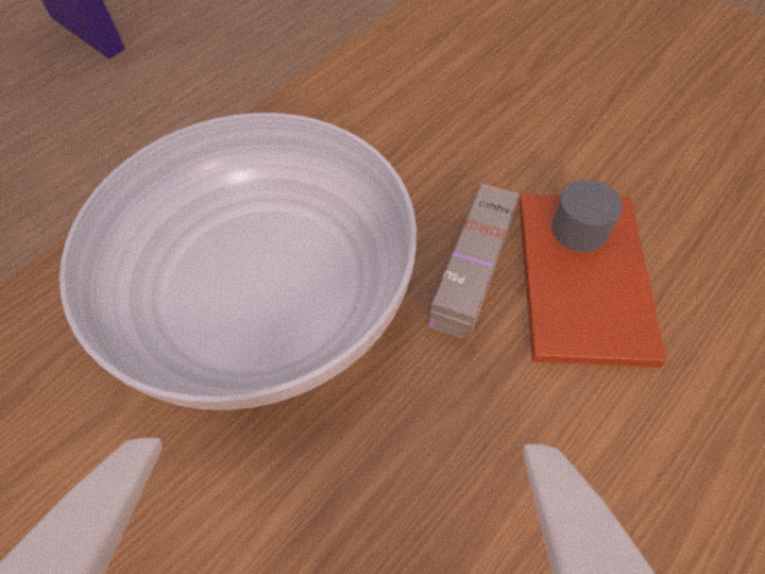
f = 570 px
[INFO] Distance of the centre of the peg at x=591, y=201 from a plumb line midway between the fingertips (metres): 0.222 m
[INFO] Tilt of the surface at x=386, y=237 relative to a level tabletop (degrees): 46 degrees
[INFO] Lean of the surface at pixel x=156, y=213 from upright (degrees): 44 degrees
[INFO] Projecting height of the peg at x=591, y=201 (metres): 0.026 m
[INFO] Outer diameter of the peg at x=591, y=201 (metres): 0.035 m
